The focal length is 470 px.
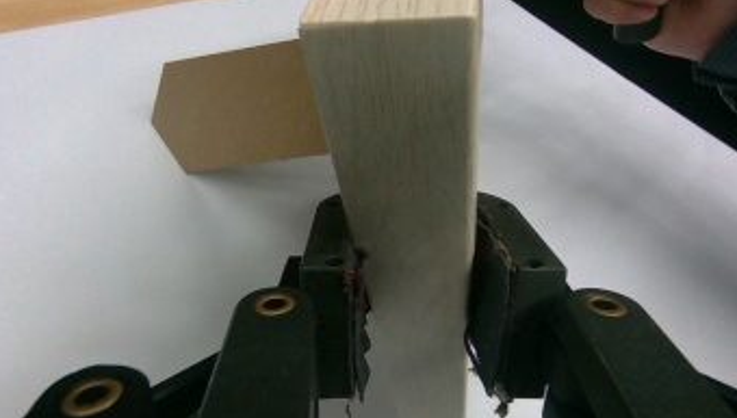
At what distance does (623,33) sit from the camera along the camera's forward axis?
0.896 ft

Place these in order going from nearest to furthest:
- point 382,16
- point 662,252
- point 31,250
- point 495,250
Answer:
point 382,16 < point 495,250 < point 31,250 < point 662,252

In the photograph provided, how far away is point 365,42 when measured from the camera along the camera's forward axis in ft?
0.203

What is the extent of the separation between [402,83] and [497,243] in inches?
1.40

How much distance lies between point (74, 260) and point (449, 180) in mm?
212

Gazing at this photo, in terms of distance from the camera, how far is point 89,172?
25.4 cm

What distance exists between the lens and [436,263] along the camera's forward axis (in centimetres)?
8.5

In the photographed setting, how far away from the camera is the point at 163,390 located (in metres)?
0.064

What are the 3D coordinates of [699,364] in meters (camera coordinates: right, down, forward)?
(0.193, 0.091, 0.271)

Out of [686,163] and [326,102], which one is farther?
[686,163]

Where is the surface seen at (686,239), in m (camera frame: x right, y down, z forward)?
(0.231, 0.022, 0.340)

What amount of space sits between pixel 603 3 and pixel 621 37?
25 millimetres

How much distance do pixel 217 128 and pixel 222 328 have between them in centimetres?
10.0

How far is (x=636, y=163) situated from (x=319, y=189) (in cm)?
27.1

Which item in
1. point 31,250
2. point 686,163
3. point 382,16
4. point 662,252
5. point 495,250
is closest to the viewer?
point 382,16

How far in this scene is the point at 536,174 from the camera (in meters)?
0.346

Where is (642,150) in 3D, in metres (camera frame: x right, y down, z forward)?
(0.234, -0.050, 0.400)

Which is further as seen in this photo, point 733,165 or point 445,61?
point 733,165

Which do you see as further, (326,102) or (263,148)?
(263,148)

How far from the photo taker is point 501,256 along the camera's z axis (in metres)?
0.081

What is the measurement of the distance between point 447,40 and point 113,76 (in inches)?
12.09

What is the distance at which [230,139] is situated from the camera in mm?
242

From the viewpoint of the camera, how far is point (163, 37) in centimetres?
34.3
